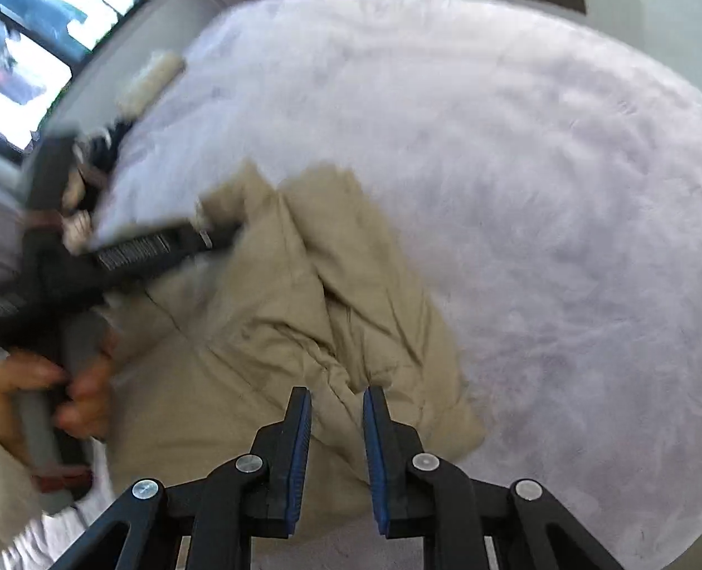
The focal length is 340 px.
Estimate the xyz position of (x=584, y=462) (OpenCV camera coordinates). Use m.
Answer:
(0.134, 0.096, 0.140)

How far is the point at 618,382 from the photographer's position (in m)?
0.148

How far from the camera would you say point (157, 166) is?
0.609m

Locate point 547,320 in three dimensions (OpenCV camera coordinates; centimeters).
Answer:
(12.1, 2.0, 18.6)

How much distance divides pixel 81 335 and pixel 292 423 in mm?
137

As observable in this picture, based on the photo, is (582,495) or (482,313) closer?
(582,495)

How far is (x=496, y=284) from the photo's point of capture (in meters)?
0.213

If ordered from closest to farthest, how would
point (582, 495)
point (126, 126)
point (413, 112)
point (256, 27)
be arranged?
point (582, 495) < point (413, 112) < point (256, 27) < point (126, 126)

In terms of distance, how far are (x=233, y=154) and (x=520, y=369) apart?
452 mm

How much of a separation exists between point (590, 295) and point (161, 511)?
23.1 cm

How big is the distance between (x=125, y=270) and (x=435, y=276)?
0.195 m

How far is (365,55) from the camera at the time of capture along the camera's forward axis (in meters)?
0.385

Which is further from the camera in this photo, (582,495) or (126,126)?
(126,126)

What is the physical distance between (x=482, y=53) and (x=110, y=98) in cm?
191.9

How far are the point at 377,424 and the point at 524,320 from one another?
0.141m

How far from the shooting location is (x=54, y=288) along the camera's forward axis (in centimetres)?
11.3

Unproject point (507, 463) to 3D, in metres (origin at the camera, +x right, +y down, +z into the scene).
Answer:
(0.093, 0.102, 0.165)

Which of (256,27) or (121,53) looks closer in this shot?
(256,27)

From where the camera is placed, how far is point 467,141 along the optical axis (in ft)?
0.868

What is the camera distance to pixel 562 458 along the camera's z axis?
148 mm

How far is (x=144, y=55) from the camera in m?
1.267

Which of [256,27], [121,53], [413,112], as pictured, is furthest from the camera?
[121,53]

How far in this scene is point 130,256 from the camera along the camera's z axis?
140 millimetres
